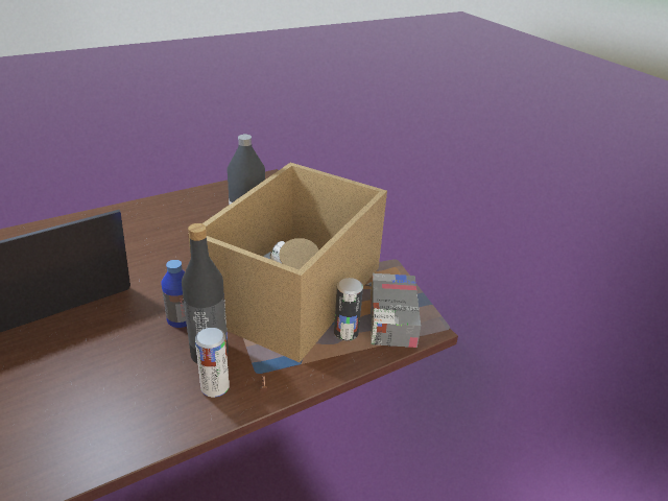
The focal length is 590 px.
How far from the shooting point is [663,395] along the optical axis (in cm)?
201.2

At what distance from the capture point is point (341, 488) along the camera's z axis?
65.30 inches

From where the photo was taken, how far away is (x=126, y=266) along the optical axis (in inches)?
51.29

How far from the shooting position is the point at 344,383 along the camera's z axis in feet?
3.764

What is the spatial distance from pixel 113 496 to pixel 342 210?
101.2 cm

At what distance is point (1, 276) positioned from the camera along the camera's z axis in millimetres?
1133

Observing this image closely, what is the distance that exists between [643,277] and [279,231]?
1877mm

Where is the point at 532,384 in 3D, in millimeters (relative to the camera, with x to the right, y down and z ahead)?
(686, 463, 2023)

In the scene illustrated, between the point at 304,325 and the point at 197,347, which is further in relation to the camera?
the point at 304,325

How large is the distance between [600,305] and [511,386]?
0.668m

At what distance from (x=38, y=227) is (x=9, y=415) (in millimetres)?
647

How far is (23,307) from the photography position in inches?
47.57

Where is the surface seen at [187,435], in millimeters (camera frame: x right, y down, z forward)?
(-257, 325, 1027)

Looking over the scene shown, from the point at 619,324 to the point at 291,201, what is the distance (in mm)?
1543

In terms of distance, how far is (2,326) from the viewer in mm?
1207

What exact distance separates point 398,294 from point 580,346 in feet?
4.048

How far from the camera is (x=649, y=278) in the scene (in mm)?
2578

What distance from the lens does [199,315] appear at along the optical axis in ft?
3.581

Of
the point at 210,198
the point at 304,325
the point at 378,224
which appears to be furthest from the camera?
the point at 210,198

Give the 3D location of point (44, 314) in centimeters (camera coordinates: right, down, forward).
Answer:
(-61.8, 13.7, 125.1)

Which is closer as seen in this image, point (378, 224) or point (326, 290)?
point (326, 290)

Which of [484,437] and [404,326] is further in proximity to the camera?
[484,437]

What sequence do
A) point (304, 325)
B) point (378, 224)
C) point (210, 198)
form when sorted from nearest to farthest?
1. point (304, 325)
2. point (378, 224)
3. point (210, 198)
